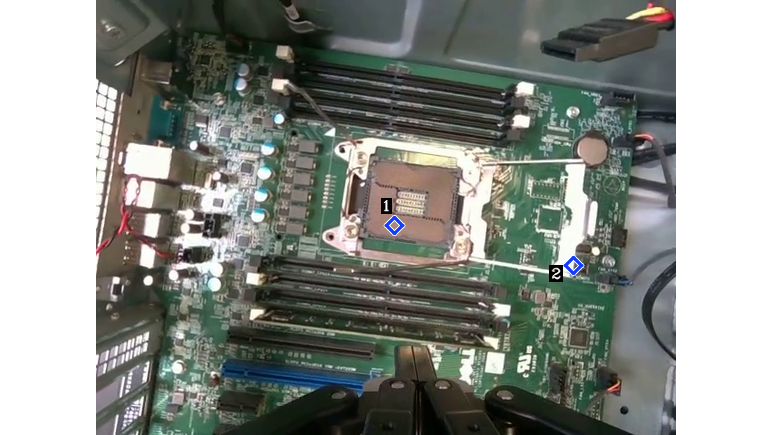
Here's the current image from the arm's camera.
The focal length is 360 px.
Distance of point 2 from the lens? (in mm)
181 mm
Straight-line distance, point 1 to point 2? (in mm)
103 mm
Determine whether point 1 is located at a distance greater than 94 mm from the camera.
yep
